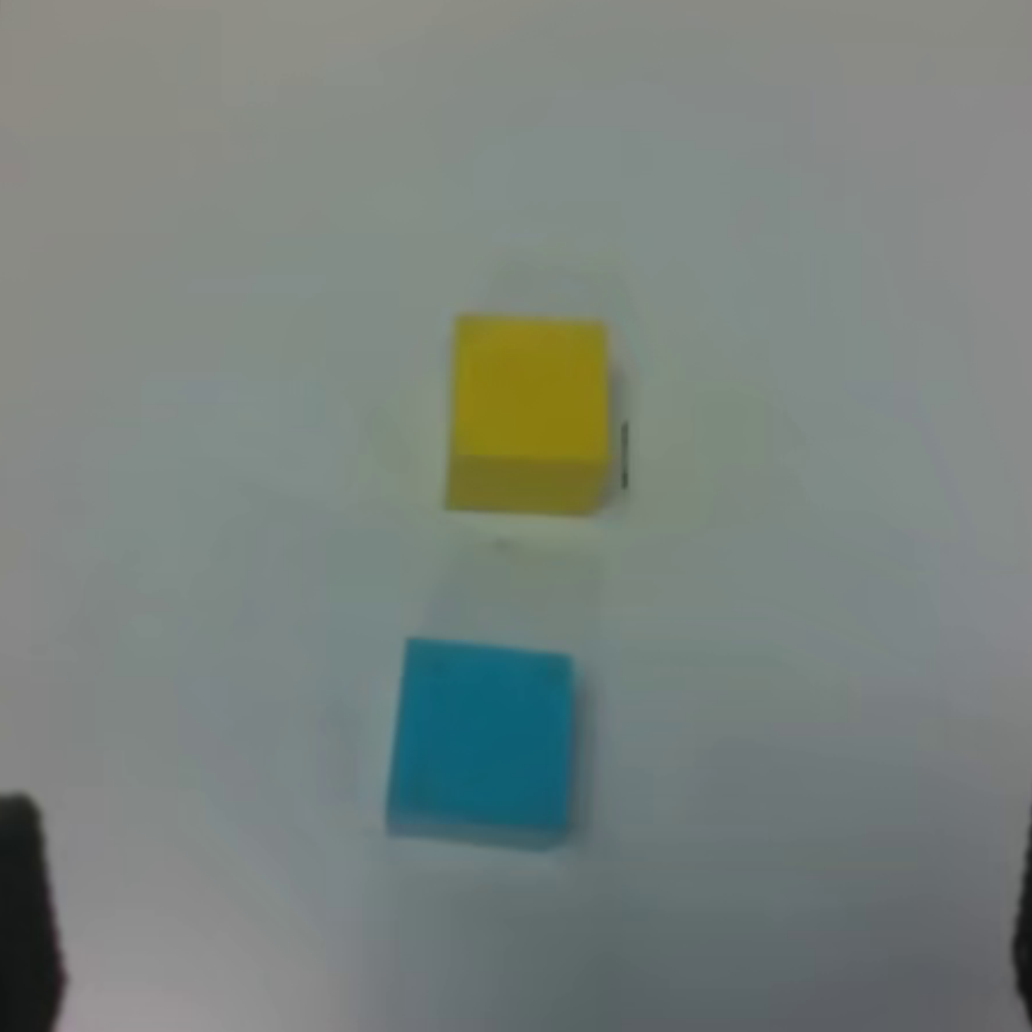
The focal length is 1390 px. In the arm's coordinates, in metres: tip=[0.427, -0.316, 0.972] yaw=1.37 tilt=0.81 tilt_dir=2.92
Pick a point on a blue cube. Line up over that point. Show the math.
Blue cube: pixel (479, 737)
Going straight down, the gripper lands at: (471, 1023)
Offset right in the picture ≈ 0.002 m
Offset up in the picture ≈ 0.056 m
Picture right, in the arm's axes = (cos(yaw), sin(yaw)) = (cos(1.37), sin(1.37)) = (0.199, 0.980)
Picture up, in the arm's axes = (-sin(yaw), cos(yaw)) = (-0.980, 0.199)
Move = offset right * picture right + offset up * picture up = 0.002 * (0.199, 0.980) + 0.056 * (-0.980, 0.199) = (-0.054, 0.013) m
New position = tip + move = (0.427, -0.316) + (-0.054, 0.013) = (0.373, -0.303) m
Distance to move = sqrt((-0.054)^2 + 0.013^2) = 0.056 m
Already lined up (within 0.02 m)? 0.056 >= 0.02, so no
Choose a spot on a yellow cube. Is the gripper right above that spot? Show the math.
Yellow cube: pixel (532, 412)
Going straight down, the gripper lands at: (471, 1023)
Offset right in the picture ≈ 0.015 m
Offset up in the picture ≈ 0.135 m
Picture right, in the arm's axes = (cos(yaw), sin(yaw)) = (cos(1.37), sin(1.37)) = (0.199, 0.980)
Picture up, in the arm's axes = (-sin(yaw), cos(yaw)) = (-0.980, 0.199)
Move = offset right * picture right + offset up * picture up = 0.015 * (0.199, 0.980) + 0.135 * (-0.980, 0.199) = (-0.129, 0.042) m
New position = tip + move = (0.427, -0.316) + (-0.129, 0.042) = (0.298, -0.274) m
Distance to move = sqrt((-0.129)^2 + 0.042^2) = 0.136 m
Lined up (within 0.02 m)? 0.136 >= 0.02, so no
